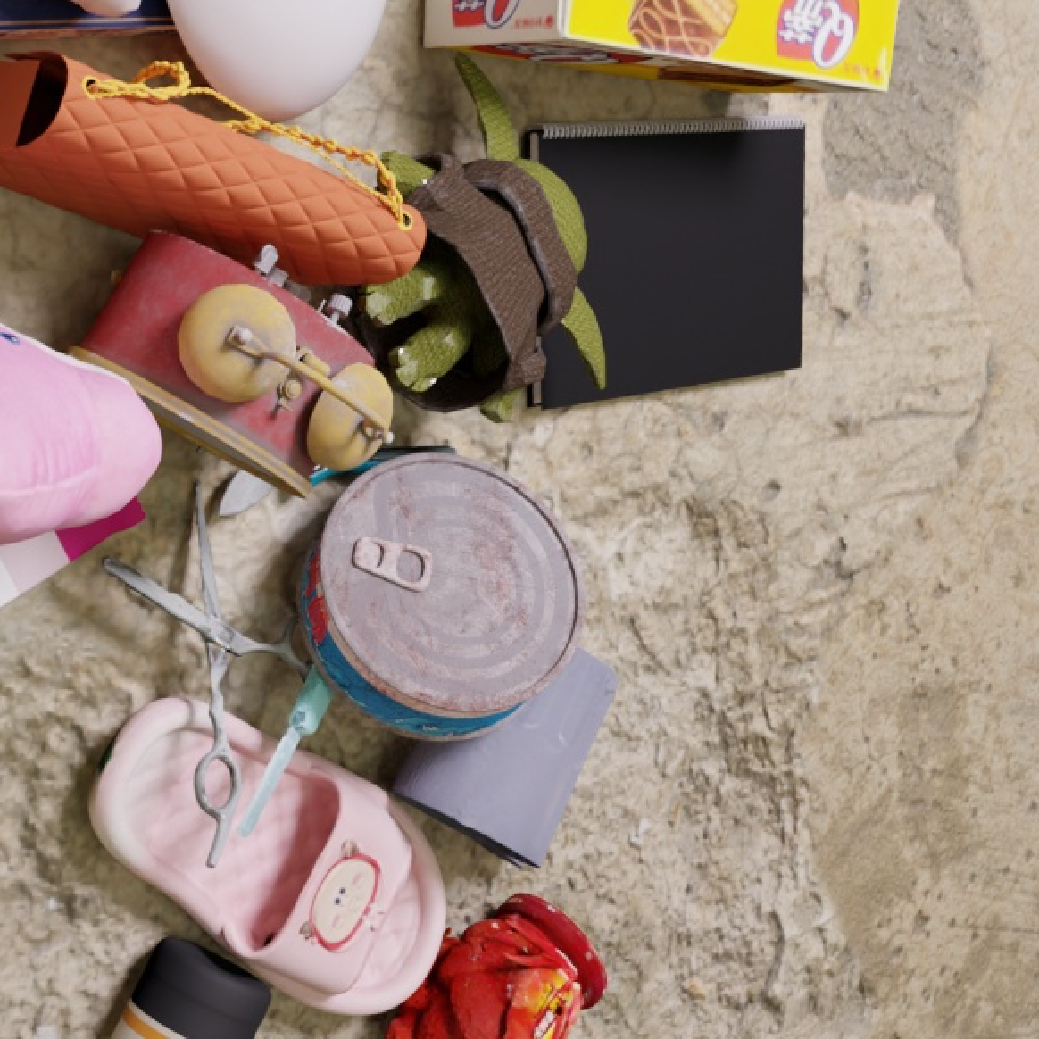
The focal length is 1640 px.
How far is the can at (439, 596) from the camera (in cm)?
77.5
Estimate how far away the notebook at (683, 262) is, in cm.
91.0
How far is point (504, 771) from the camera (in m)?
0.806
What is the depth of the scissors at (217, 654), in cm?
73.7
